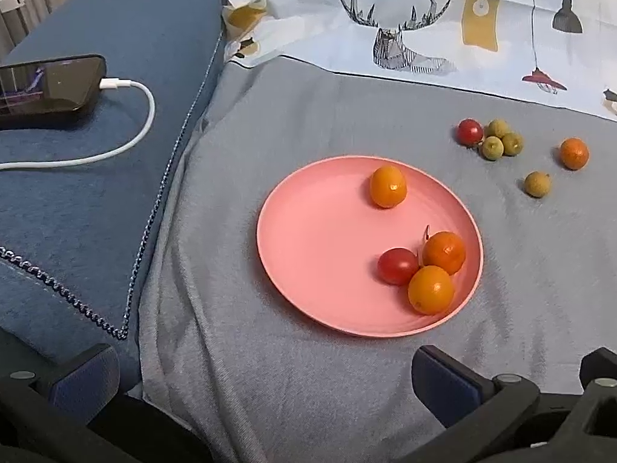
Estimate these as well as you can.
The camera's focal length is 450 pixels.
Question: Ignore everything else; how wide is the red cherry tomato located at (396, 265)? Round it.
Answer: Around 3 centimeters across.

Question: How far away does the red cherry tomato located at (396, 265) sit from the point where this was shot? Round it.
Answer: Maybe 35 centimeters.

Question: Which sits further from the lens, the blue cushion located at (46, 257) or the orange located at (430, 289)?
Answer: The orange is further away.

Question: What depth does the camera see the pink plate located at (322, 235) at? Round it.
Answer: 40 centimeters from the camera.

